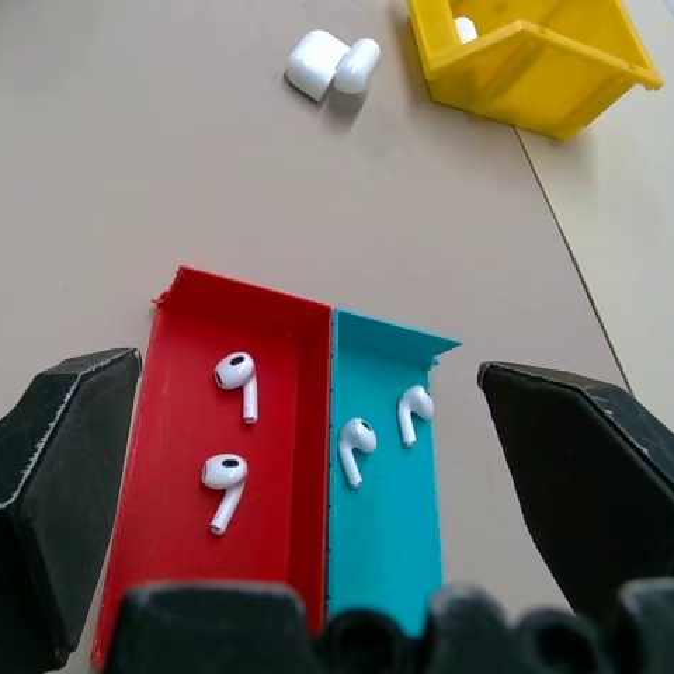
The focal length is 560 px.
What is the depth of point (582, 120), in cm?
43.8
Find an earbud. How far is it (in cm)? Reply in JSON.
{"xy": [225, 471], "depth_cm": 21.9}
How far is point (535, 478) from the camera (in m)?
0.09
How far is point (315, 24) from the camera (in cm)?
40.4
